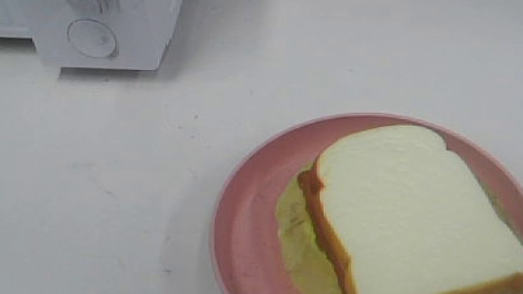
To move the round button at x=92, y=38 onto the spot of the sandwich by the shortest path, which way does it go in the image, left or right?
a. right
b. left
a
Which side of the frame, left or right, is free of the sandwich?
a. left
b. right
a
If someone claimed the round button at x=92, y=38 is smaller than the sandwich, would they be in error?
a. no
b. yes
a
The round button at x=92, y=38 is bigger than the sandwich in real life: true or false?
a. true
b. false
b
